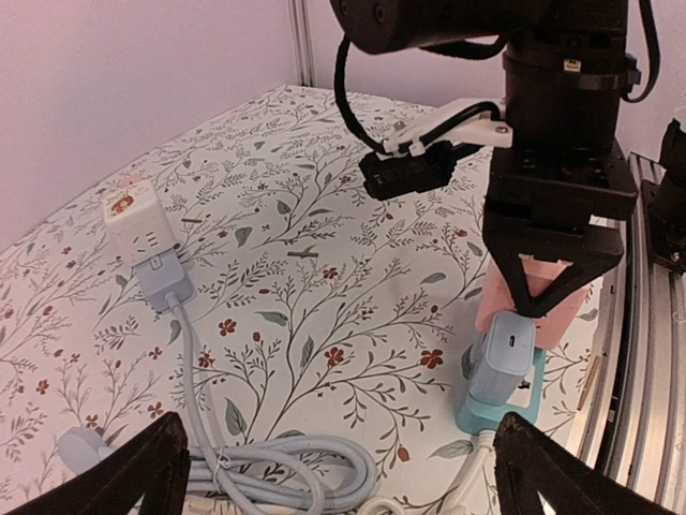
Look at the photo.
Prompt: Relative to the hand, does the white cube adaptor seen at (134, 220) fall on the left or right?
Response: left

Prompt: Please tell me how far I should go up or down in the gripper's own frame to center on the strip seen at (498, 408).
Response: down 8.5 cm

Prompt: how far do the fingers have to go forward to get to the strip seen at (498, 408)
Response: ~7.8 cm

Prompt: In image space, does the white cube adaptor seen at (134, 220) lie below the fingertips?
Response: no

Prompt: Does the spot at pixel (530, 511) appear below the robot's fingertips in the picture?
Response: yes

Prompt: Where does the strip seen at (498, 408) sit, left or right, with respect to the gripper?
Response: right

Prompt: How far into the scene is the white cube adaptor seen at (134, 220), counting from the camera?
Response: ~29.1 cm

